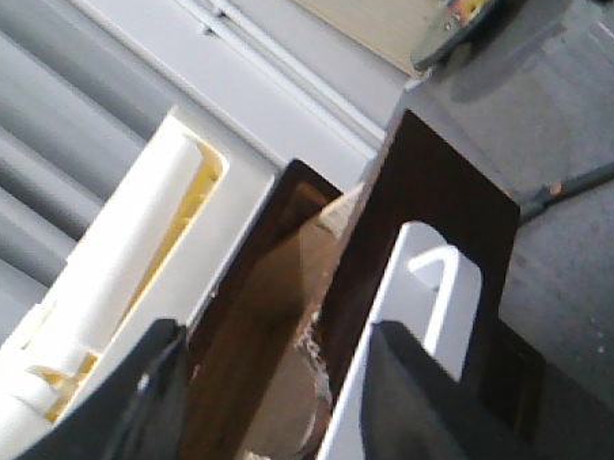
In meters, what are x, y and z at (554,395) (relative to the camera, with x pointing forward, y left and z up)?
(0.415, -0.146, -0.097)

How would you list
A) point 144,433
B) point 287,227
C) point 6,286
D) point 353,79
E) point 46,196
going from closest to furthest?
point 144,433 → point 287,227 → point 6,286 → point 46,196 → point 353,79

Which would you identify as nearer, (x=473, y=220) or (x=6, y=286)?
(x=473, y=220)

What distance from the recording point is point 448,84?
3.287ft

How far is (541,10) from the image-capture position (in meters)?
0.86

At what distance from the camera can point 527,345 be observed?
43.2cm

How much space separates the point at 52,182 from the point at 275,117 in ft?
1.28

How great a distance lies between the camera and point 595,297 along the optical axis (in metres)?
0.44

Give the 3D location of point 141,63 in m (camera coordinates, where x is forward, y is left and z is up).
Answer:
(1.034, 0.261, 0.264)

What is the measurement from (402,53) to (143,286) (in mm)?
1019

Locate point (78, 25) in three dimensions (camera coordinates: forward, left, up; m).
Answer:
(0.997, 0.352, 0.315)

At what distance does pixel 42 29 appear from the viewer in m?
0.97

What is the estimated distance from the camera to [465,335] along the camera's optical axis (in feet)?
0.77

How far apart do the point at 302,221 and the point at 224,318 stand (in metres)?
0.10

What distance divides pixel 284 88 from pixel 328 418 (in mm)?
944

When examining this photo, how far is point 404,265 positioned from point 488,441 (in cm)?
19.8

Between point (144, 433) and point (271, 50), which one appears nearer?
point (144, 433)

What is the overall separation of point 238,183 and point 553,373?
226 millimetres

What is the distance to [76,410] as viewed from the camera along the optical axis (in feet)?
0.25

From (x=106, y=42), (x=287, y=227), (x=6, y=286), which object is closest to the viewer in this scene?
(x=287, y=227)

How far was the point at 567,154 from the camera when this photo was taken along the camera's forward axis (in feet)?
1.92

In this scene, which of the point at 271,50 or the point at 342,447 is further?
the point at 271,50

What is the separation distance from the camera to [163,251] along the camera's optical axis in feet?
1.14
